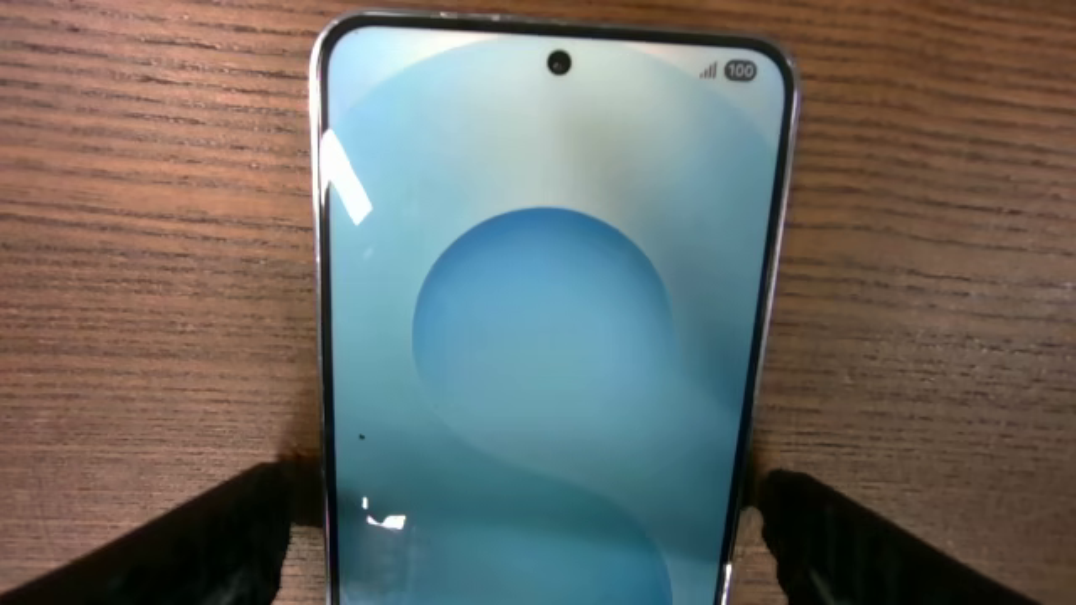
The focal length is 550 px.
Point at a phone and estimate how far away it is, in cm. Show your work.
Pixel: (550, 157)
Endpoints: (320, 308), (767, 308)
Apparent size = 767 - 320 = 447 px
True size: about 7.4 cm
Depth = focal length * true size / apparent size = 550 * 7.4 / 447 = 9.1 cm
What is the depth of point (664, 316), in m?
0.089
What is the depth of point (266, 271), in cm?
9.1
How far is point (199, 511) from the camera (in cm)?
7.3
